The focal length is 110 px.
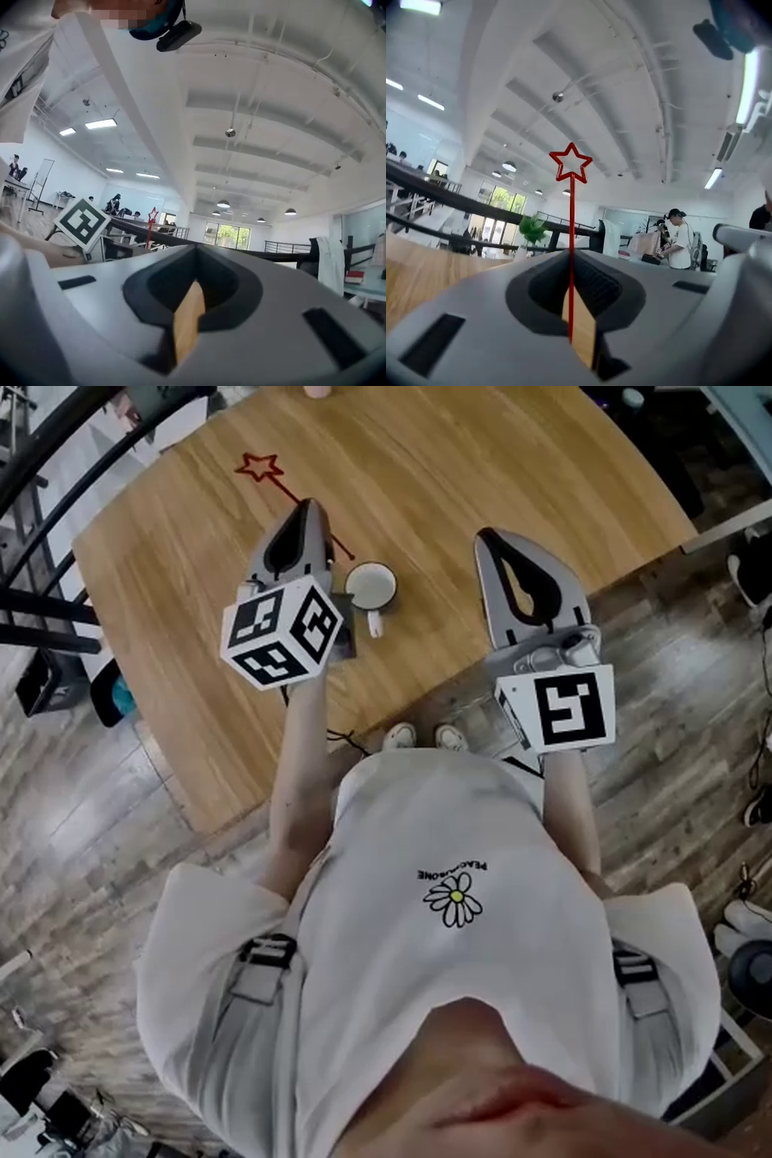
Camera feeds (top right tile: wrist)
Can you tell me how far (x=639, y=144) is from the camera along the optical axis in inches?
120.60

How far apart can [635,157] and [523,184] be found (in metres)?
6.017

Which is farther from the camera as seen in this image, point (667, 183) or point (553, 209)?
point (553, 209)

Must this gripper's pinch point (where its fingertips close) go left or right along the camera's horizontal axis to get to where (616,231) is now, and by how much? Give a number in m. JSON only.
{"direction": "right", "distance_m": 0.391}

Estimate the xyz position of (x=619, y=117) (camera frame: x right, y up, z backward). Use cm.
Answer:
(101.6, 181.3, -240.3)

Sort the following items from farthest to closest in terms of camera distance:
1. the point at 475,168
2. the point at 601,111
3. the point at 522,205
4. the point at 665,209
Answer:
the point at 522,205 > the point at 475,168 > the point at 665,209 > the point at 601,111

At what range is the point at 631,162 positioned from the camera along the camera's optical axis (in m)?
3.965

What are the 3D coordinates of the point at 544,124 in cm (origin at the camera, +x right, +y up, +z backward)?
(-105.2, 220.0, -318.8)

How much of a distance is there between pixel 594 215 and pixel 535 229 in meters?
5.531

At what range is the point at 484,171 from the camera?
5.192m

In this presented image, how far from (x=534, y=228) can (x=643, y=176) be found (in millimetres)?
5311

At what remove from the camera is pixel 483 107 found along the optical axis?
2.376 meters

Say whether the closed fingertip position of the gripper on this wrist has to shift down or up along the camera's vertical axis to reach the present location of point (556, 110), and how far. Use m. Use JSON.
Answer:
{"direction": "up", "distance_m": 2.299}

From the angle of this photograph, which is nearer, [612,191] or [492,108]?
[492,108]

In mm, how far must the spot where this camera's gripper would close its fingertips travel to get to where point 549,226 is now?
790

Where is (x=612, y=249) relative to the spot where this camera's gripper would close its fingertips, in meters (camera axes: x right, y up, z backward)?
(0.335, -0.491, -0.925)

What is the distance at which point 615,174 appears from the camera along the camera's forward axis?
535.7cm

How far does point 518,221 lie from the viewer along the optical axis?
0.677 meters

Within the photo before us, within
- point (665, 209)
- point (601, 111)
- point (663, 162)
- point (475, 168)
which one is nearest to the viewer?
point (601, 111)

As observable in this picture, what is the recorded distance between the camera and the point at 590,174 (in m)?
5.957

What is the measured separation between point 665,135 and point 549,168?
541.9cm

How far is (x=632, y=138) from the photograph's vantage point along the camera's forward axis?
2944 mm

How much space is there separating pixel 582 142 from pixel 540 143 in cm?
175.8

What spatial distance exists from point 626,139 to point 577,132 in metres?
1.478

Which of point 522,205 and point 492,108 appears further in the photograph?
point 522,205

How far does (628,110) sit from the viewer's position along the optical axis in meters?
2.154

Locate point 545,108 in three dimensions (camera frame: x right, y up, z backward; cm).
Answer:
(-85.3, 231.0, -262.0)
